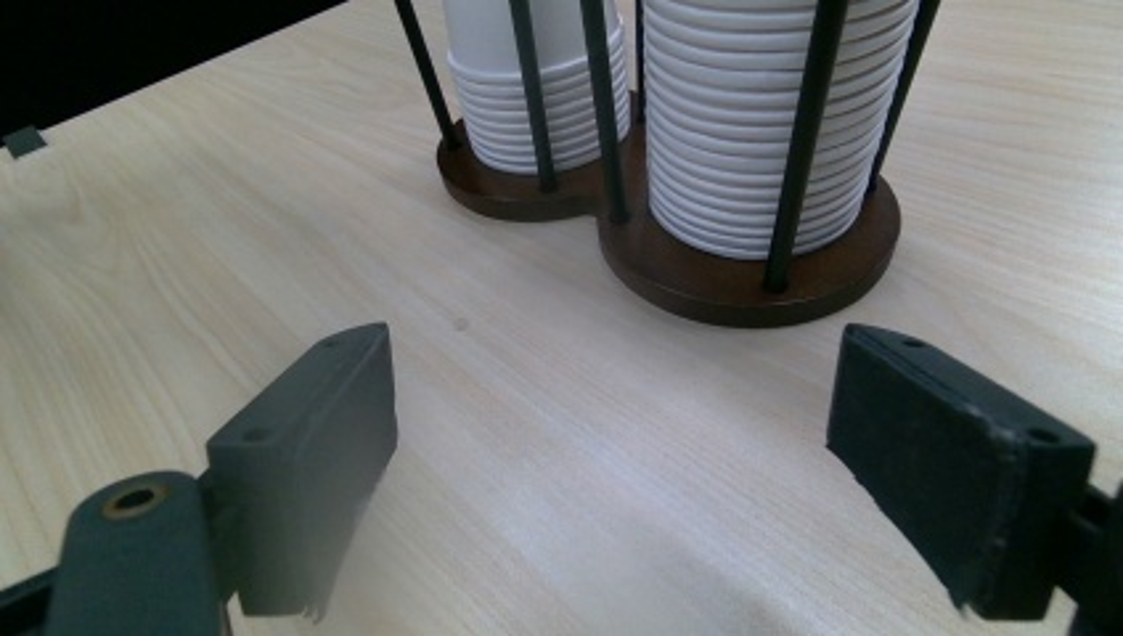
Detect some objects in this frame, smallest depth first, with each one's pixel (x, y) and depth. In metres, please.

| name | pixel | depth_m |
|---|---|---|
| white paper cup stack | [724, 78] | 0.151 |
| brown wooden cup holder | [687, 282] | 0.190 |
| white paper cup stack | [483, 59] | 0.218 |

